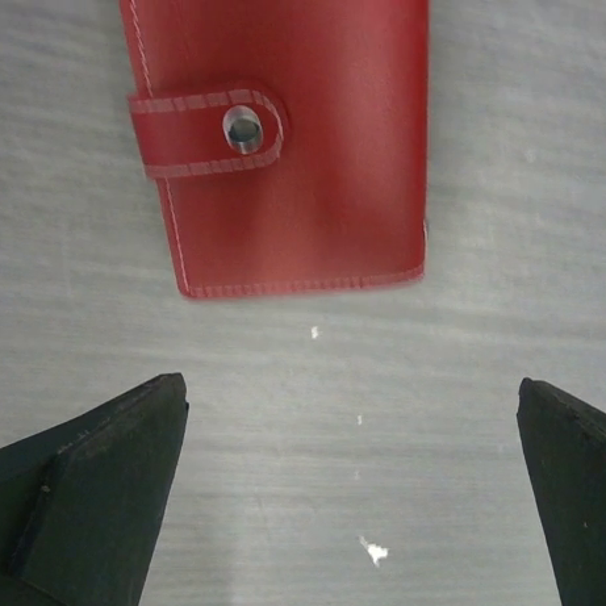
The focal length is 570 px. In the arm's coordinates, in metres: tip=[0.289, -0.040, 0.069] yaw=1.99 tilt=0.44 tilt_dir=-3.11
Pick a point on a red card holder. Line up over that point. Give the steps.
Red card holder: at (283, 146)
Spot straight below the gripper: (322, 297)
Error right in the image ≈ -0.012 m
Error up in the image ≈ 0.057 m
Image right, in the arm's axes = (cos(yaw), sin(yaw)) = (cos(1.99), sin(1.99)) = (-0.407, 0.913)
Image up, in the arm's axes = (-sin(yaw), cos(yaw)) = (-0.913, -0.407)
Move = error right × image right + error up × image up = -0.012 × (-0.407, 0.913) + 0.057 × (-0.913, -0.407) = (-0.047, -0.034) m
New position = tip + move = (0.289, -0.040) + (-0.047, -0.034) = (0.242, -0.074) m
Distance to move = √((-0.047)² + (-0.034)²) = 0.058 m
Lined up before moving (within 0.02 m)? 0.058 ≥ 0.02, so no
